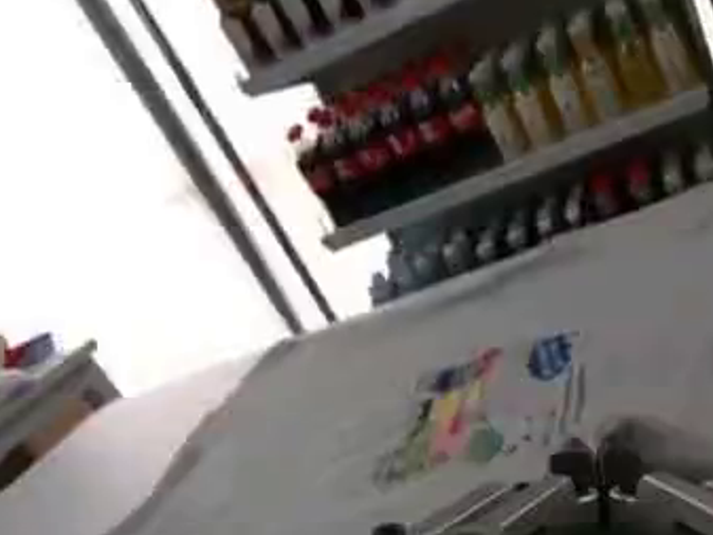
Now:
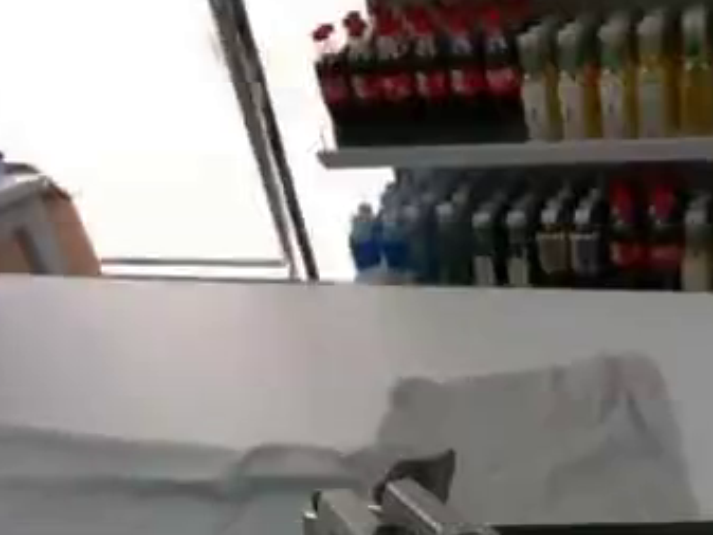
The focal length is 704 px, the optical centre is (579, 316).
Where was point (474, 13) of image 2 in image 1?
[423, 70]
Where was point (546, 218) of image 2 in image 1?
[542, 227]
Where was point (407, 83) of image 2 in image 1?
[382, 149]
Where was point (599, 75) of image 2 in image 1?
[549, 82]
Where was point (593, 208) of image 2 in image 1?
[580, 203]
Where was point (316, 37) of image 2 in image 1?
[291, 138]
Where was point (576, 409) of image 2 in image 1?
[641, 287]
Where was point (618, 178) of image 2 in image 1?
[593, 169]
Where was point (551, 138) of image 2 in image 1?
[522, 152]
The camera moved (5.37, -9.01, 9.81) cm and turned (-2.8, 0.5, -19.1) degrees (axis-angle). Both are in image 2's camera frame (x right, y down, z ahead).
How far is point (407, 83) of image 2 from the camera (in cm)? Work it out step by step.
In image 1: (382, 149)
Lens distortion: small
Without the rotation = (382, 149) rotated by (2.8, -0.5, 19.1) degrees = (445, 55)
Parallax in x = 445 - 407 = 38 px
Pixels from centre = 445 - 579 = -134 px
Depth = (focal length * move right - pixels from centre * move ahead) / parallax = (704 * 5.37 - (-134) * 9.81) / 38 = (3780.48 - (-1314.54)) / 38 = 5095.02 / 38 = 134.1 cm
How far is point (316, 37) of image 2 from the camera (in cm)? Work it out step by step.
In image 1: (291, 138)
Lens distortion: small
Without the rotation = (291, 138) rotated by (2.8, -0.5, 19.1) degrees = (360, 13)
Parallax in x = 360 - 316 = 44 px
Pixels from centre = 360 - 579 = -219 px
Depth = (focal length * move right - pixels from centre * move ahead) / parallax = (704 * 5.37 - (-219) * 9.81) / 44 = (3780.48 - (-2148.39)) / 44 = 5928.87 / 44 = 134.7 cm
